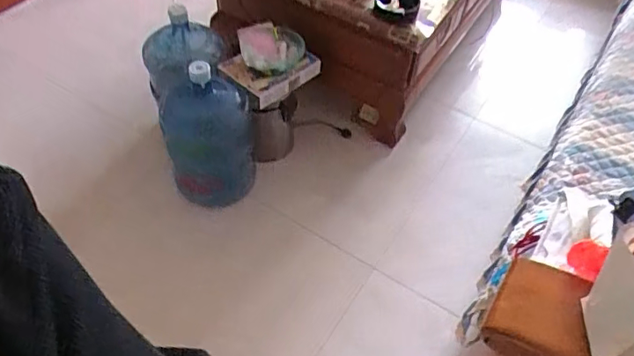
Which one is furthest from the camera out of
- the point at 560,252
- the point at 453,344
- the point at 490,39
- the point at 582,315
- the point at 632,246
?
the point at 490,39

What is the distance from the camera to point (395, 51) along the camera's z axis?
1.63 metres

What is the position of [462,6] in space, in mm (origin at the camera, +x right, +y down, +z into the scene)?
(467, -549, 1700)

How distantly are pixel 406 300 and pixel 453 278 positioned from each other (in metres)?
0.24

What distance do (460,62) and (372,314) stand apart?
1.00 meters

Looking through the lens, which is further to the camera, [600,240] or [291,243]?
[291,243]

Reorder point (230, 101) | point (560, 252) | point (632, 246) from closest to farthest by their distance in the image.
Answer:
point (632, 246)
point (560, 252)
point (230, 101)

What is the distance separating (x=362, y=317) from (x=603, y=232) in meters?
0.76

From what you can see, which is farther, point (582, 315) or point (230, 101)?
point (230, 101)

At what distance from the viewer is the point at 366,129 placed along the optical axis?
2.00m

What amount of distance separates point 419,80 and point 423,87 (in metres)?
0.04

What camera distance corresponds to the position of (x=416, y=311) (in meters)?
1.49

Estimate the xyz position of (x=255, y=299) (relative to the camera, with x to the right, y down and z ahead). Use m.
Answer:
(-0.215, 0.425, 1.862)

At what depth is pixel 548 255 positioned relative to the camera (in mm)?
1067

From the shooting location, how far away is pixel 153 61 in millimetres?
1673

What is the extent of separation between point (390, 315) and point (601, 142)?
0.73 m

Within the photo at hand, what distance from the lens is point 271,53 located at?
1.60 m

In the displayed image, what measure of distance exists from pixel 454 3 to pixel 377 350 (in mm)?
1077

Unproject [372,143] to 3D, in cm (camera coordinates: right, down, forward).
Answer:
(20.9, -13.2, 201.6)

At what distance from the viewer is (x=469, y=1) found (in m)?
1.76

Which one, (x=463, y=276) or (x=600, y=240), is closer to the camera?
(x=600, y=240)

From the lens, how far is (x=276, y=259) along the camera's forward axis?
1781 millimetres

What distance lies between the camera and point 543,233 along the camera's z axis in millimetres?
1082
